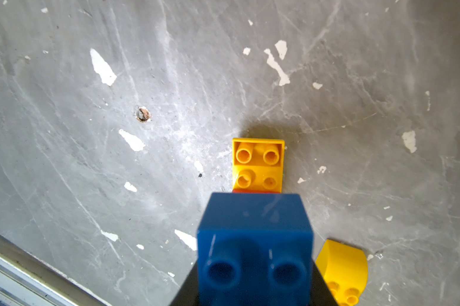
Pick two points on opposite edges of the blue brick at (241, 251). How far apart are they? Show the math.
Physical span ≈ 3.5 cm
Opposite edges: (197, 251), (312, 251)
Span in the image = 312 − 197 = 115 px
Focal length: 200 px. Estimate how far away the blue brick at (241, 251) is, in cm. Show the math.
Depth = focal length × physical span / span in the image = 200 × 3.5 / 115 = 6.1 cm
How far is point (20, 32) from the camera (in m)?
0.13
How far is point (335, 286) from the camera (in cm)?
14.8
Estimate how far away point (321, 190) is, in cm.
14.9
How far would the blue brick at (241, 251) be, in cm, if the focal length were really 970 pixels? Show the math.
Depth = focal length × physical span / span in the image = 970 × 3.5 / 115 = 29.5 cm
